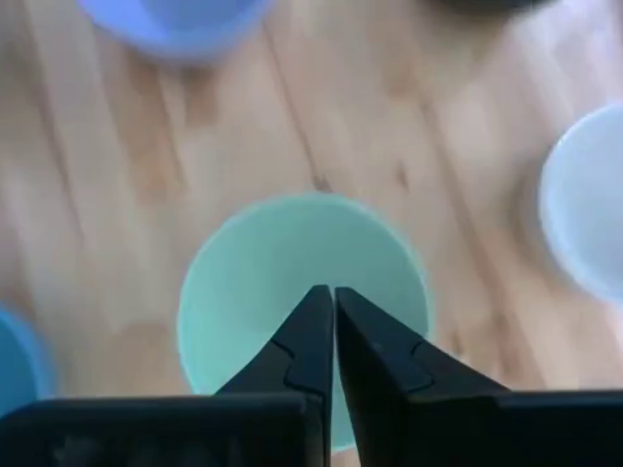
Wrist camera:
(1) Depth of point (121, 269) from the viewer? Roughly is fine.
Solution: 328 mm
(2) What depth would a depth sensor at the camera report for point (282, 117)? Roughly is fine.
Solution: 360 mm
(3) Estimate the distance from the camera to point (61, 265). Roughly is fine.
Solution: 323 mm
